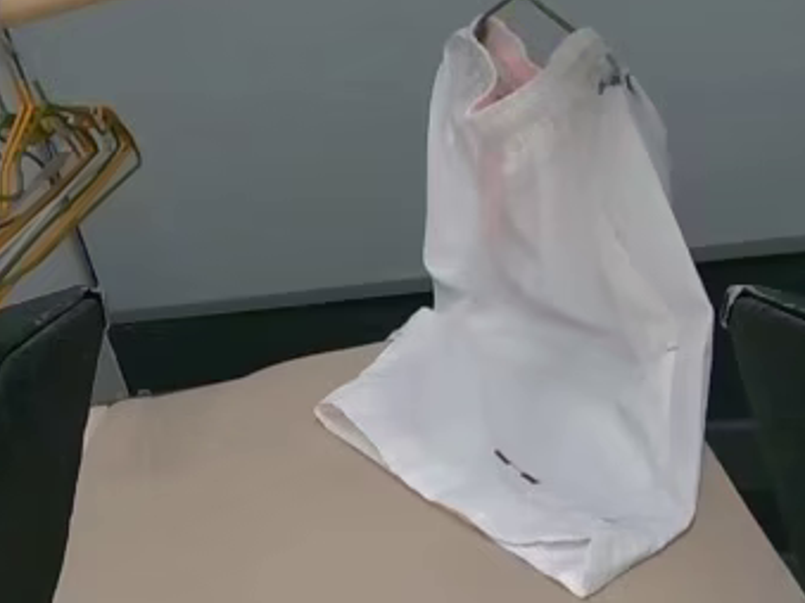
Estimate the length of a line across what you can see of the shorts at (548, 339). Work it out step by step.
Real span ≈ 26.5 cm
Endpoints: (480, 531), (639, 88)
Span in the image = √((639 − 480)² + (531 − 88)²) = 471 px
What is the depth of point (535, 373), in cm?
60.5
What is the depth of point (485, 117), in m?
0.586
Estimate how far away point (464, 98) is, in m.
0.608
